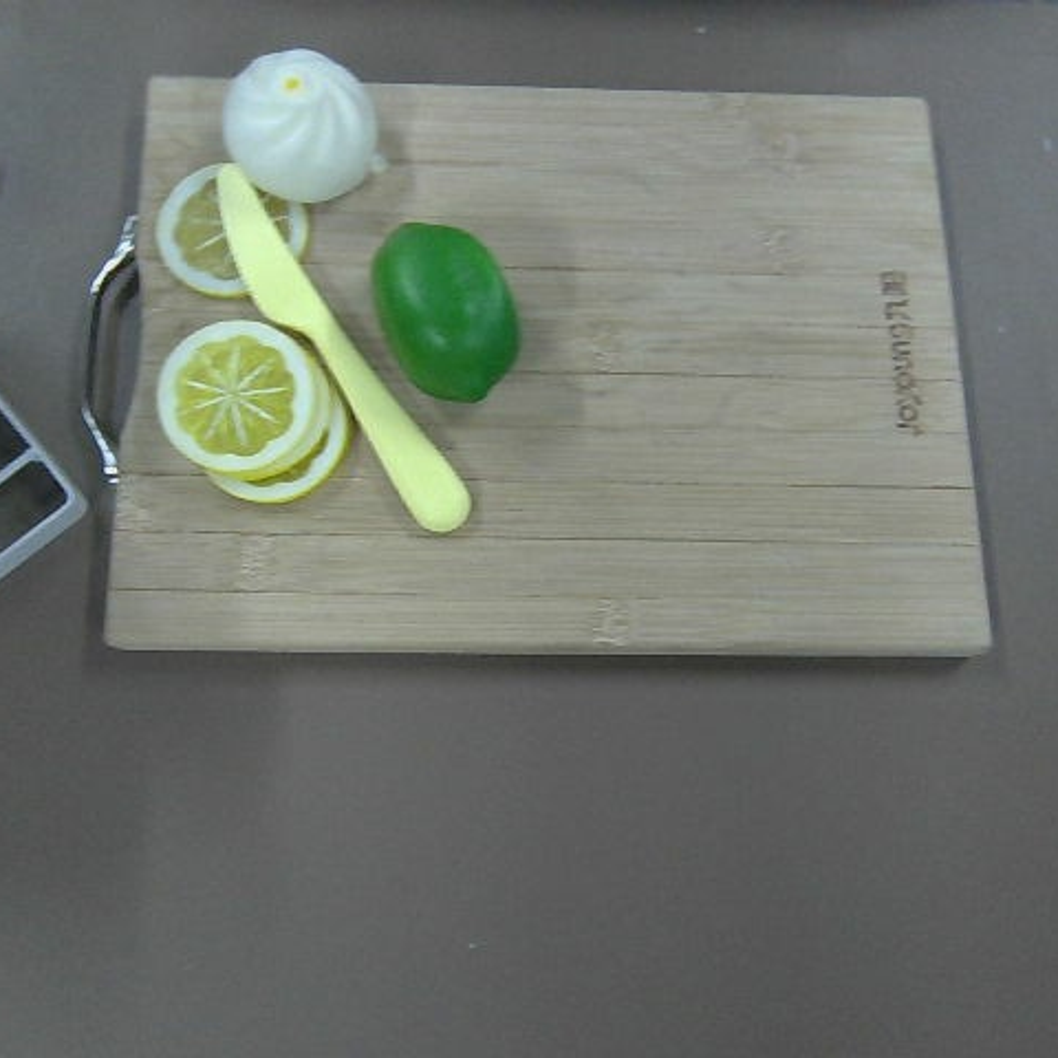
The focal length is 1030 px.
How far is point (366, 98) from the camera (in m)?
0.407
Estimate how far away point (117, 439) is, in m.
0.405
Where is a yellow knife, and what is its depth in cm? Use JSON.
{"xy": [342, 364], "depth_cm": 39.5}
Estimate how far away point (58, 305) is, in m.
0.418
